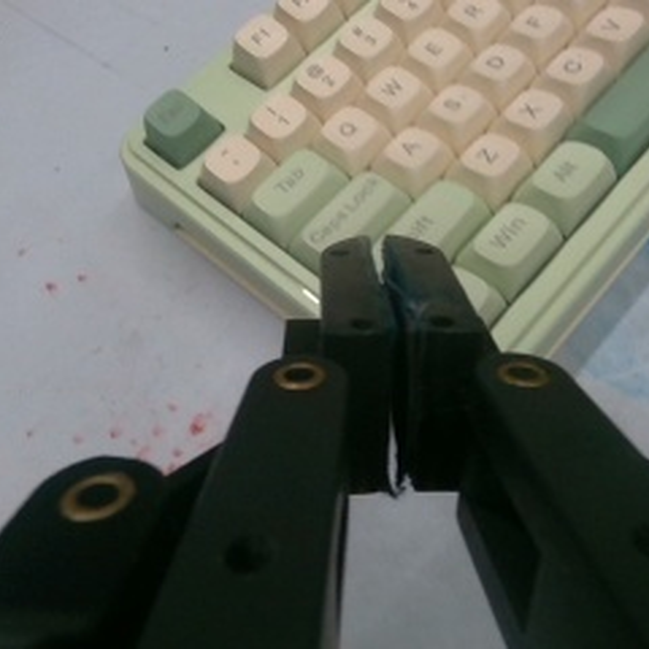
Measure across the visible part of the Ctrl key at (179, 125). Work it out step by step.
True span ≈ 2.0 cm
Edges: (154, 151), (200, 105)
Apparent span = √((200 - 154)² + (151 - 105)²) = 65 px
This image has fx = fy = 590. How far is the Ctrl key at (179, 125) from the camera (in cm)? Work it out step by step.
Distance from the camera = focal length · true span / apparent span = 590 · 2.0 / 65 = 18.2 cm
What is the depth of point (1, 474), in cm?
17.6
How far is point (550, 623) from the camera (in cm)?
5.9
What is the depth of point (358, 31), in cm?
17.8
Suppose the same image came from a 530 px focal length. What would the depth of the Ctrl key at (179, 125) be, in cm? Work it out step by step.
Distance from the camera = focal length · true span / apparent span = 530 · 2.0 / 65 = 16.3 cm
